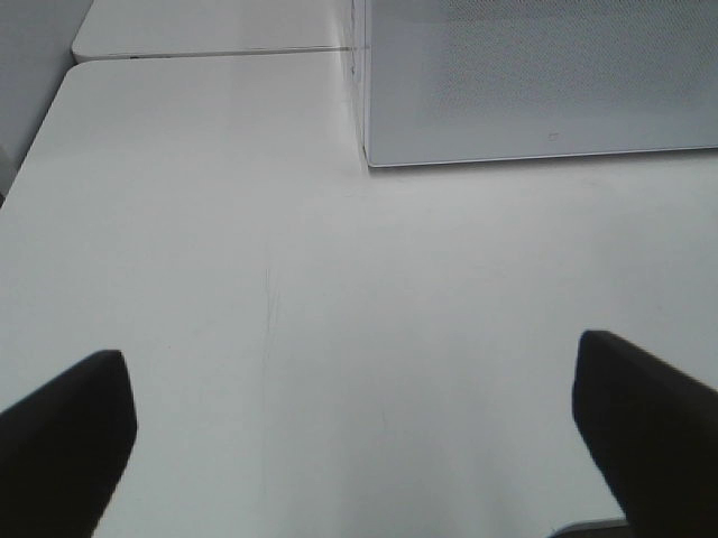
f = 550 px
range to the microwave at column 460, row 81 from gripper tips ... 39.6 centimeters
